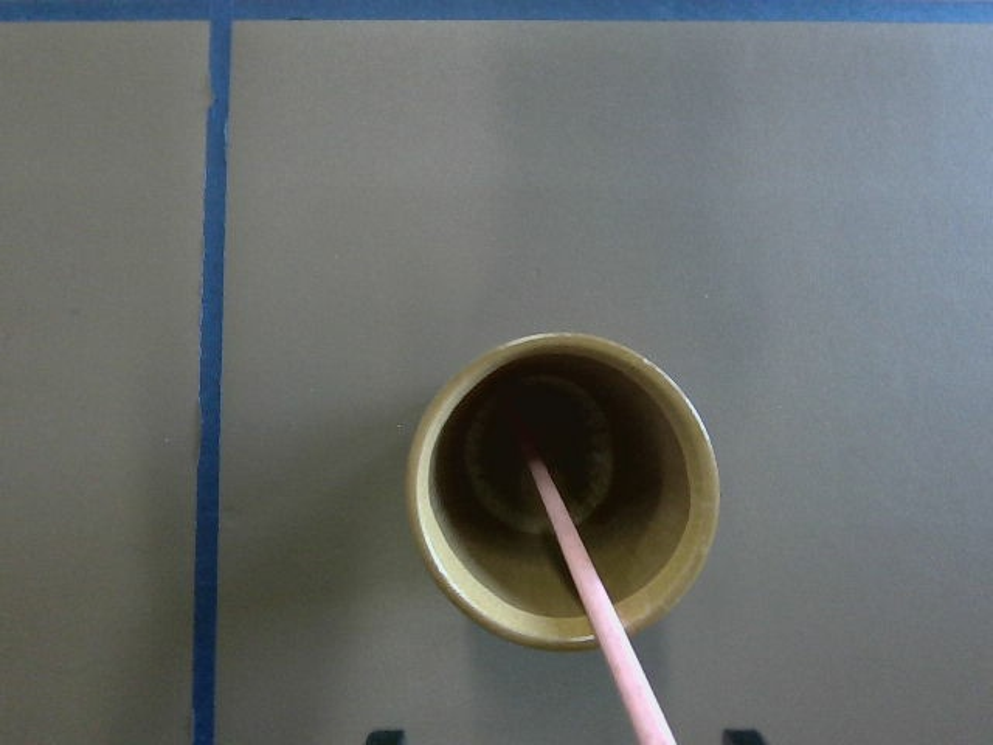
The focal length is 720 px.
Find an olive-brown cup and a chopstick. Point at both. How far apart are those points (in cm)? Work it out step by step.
Olive-brown cup: at (439, 545), depth ~ 19.1 cm
Chopstick: at (598, 606), depth ~ 18.1 cm
Difference in the image plane ~ 4.3 cm
Depth difference = 19.1 - 18.1 = 1.0 cm
Total distance = sqrt(difference in the image plane**2 + depth difference**2) = sqrt(4.3**2 + 1.0**2) = 4.4 cm
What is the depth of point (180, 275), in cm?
32.2
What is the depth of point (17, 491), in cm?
31.8
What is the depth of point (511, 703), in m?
0.313
